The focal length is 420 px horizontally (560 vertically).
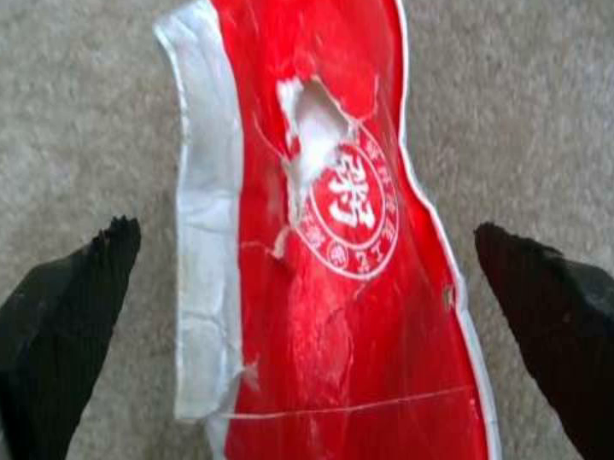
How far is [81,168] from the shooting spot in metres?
0.155

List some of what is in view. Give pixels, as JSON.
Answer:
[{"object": "red-and-white wrapper", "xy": [326, 270]}]

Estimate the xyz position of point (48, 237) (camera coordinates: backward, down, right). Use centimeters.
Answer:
(-14.7, 0.2, -9.7)

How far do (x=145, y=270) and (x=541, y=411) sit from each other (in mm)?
149

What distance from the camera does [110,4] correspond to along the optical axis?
0.173 m

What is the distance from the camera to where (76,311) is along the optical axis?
0.085 meters

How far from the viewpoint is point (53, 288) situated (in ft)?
0.266

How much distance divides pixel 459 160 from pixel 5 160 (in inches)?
7.10

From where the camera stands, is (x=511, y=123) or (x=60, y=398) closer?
(x=60, y=398)

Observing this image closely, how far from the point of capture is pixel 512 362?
0.158 meters

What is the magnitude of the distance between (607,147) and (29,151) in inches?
9.28

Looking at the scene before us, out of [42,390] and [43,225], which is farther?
[43,225]

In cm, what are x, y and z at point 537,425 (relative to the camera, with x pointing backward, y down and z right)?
(-15.3, 5.2, 8.2)

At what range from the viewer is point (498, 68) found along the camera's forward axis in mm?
187

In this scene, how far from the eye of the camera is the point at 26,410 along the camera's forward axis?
0.222 feet

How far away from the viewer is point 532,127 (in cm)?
18.2

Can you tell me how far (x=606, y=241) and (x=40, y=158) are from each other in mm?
224

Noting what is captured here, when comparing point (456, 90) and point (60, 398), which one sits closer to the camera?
point (60, 398)
